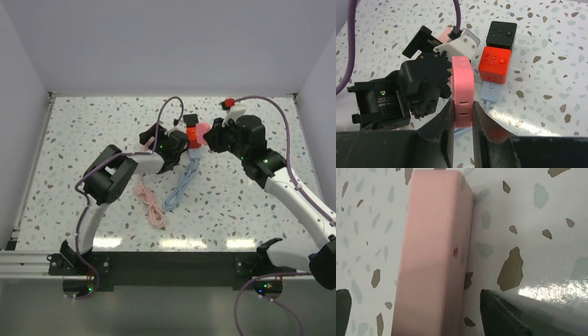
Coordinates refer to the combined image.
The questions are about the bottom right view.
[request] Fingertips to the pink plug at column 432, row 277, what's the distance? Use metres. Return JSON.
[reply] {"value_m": 0.022}
